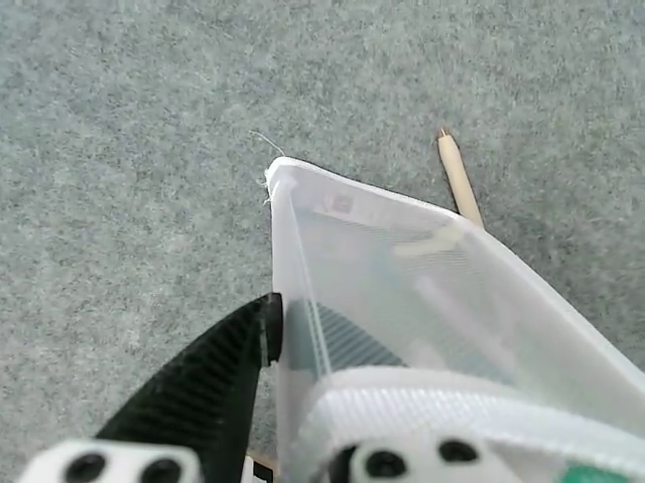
Operator: Depth estimate for the grey counter at (122, 151), please.
Robot: 256 millimetres
Operator: Guess how far the pencil at (459, 180) is from the lens.
Robot: 274 millimetres
Operator: How far is pixel (263, 330) from me, looking through this camera?
Robot: 126 millimetres
Operator: I'd like the distance from the camera to pixel (368, 453).
Robot: 73 millimetres
Operator: The grey counter at (122, 151) and pixel (393, 417): distance?
Robot: 224 millimetres
Operator: Looking at this photo, what's the depth of pixel (313, 391)?
Robot: 95 millimetres
Operator: What is the depth value of pixel (393, 417)?
Robot: 85 millimetres
